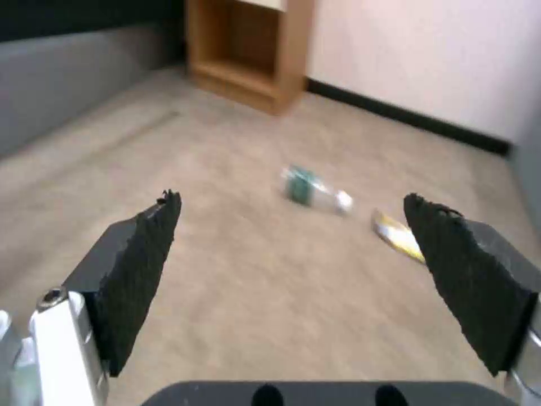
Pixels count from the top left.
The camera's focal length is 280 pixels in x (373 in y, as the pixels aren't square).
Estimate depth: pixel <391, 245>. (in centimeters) Maybe 62.3 cm.
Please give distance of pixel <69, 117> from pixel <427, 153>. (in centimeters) Estimated: 117.4 cm.
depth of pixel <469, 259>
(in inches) Depth: 3.4 in.
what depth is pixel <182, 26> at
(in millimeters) Roughly 1377 mm.
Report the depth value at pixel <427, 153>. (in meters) Roughly 0.976 m from the viewpoint.
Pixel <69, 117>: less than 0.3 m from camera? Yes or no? no
